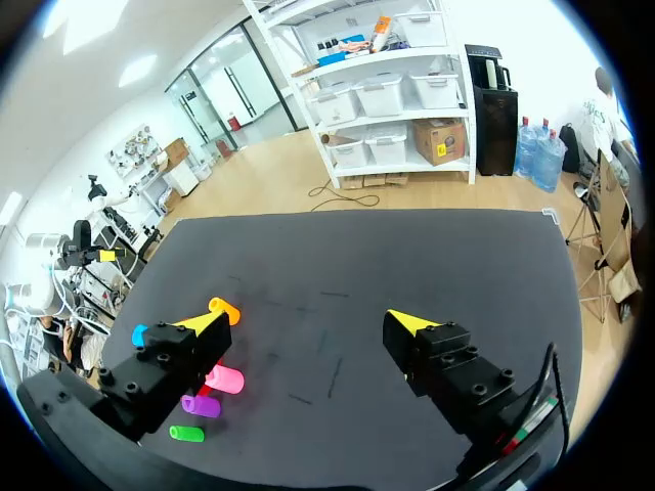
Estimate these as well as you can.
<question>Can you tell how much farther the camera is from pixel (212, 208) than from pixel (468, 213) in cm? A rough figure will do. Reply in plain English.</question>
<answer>by 223 cm</answer>
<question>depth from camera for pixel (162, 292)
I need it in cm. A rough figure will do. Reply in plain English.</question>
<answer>50 cm from the camera.</answer>
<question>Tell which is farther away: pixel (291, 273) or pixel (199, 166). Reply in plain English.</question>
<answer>Pixel (199, 166) is further away.</answer>
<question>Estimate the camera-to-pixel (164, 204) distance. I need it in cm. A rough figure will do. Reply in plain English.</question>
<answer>The camera is 318 cm from pixel (164, 204).</answer>
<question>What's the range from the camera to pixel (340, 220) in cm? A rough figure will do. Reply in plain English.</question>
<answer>Depth: 42 cm.</answer>
